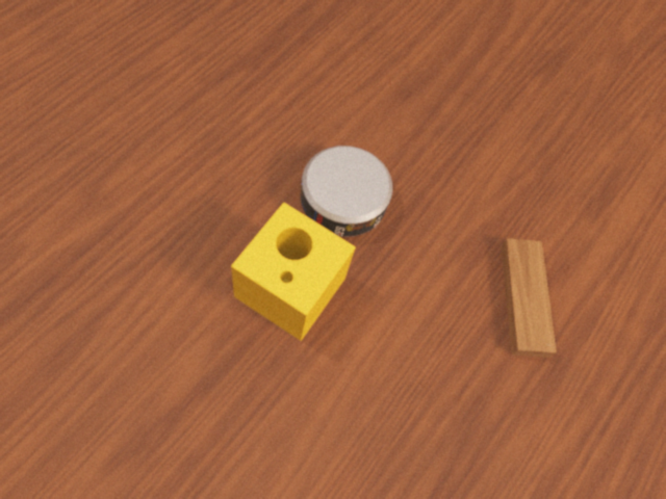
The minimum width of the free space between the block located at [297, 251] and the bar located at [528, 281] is 15.2 cm.
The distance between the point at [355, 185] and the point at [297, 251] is 8.3 cm.
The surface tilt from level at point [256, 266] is 0 deg.
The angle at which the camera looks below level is 63 deg.
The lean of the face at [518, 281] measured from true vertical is 90 deg.
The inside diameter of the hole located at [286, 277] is 1.1 cm.
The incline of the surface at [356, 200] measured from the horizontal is 0 deg.
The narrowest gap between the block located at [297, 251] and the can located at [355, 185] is 2.8 cm.
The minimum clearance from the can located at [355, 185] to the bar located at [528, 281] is 11.7 cm.
